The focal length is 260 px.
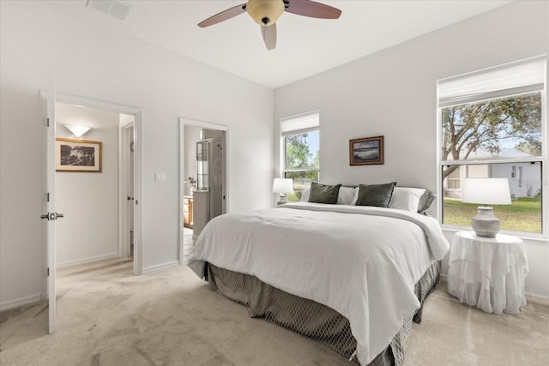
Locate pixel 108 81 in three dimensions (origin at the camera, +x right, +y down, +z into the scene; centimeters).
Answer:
(-194, -119, 309)

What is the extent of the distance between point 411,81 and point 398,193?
1514mm

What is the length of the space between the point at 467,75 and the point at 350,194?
1.93m

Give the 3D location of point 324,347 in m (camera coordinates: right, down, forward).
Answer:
(0.34, 1.12, 1.79)

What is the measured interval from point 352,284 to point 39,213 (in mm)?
2995

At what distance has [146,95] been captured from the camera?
11.2 ft

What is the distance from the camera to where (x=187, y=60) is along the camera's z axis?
12.6 ft

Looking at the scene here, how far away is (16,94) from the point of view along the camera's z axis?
2494 mm

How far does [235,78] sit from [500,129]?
374 cm

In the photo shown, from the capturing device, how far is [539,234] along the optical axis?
104 inches

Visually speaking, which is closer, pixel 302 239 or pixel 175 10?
pixel 302 239

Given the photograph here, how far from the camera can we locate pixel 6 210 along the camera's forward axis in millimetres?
2441

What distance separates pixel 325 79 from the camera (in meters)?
4.39

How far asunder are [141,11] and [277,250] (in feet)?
9.41

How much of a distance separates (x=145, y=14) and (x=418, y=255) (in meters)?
3.57

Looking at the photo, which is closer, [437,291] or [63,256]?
[437,291]

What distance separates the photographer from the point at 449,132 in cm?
326

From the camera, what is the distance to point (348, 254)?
64.2 inches

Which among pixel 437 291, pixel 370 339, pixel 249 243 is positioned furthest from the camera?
pixel 437 291

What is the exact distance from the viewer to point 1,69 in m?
2.43

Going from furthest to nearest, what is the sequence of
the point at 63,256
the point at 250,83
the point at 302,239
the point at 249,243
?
the point at 250,83
the point at 63,256
the point at 249,243
the point at 302,239

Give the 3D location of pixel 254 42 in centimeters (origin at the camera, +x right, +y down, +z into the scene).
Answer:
(-27, -186, 349)
